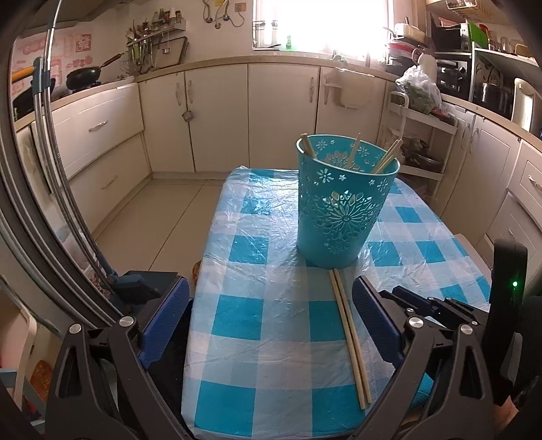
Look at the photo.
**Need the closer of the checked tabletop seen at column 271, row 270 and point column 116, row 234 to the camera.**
It looks like the checked tabletop seen at column 271, row 270 is nearer.

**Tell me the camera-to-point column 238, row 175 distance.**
It's roughly 48.5 centimetres from the lens.

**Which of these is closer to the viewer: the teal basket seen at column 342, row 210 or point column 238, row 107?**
The teal basket seen at column 342, row 210 is closer to the camera.

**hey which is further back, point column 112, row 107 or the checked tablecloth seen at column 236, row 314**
Point column 112, row 107 is the more distant one.

